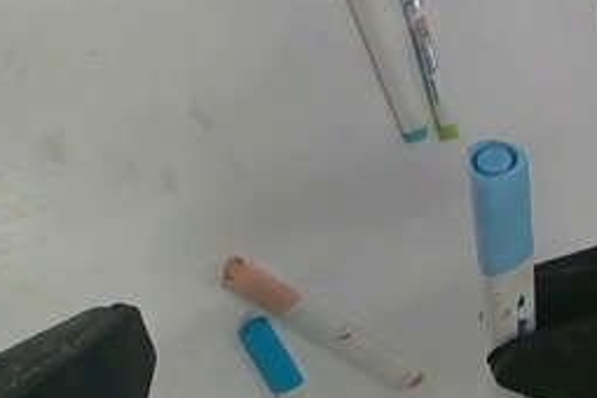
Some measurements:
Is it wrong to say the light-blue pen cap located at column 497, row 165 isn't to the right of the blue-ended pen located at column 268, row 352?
yes
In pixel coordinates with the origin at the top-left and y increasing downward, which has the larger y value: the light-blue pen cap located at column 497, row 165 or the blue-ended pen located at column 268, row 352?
the blue-ended pen
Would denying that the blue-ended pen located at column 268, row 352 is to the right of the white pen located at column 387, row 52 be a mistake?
no
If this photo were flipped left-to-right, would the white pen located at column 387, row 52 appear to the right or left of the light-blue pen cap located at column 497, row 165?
right
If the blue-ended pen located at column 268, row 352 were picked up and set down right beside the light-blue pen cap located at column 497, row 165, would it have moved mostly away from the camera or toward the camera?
toward the camera
